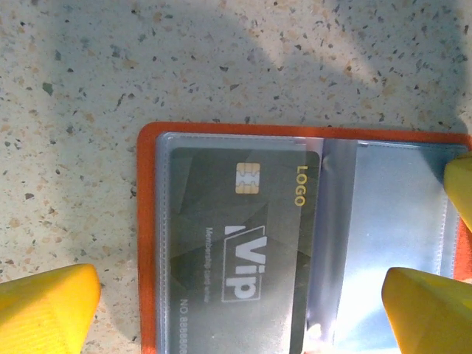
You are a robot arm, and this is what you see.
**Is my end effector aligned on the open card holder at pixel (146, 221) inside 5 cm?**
Yes

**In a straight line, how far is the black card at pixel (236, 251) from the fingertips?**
Approx. 2.2 cm

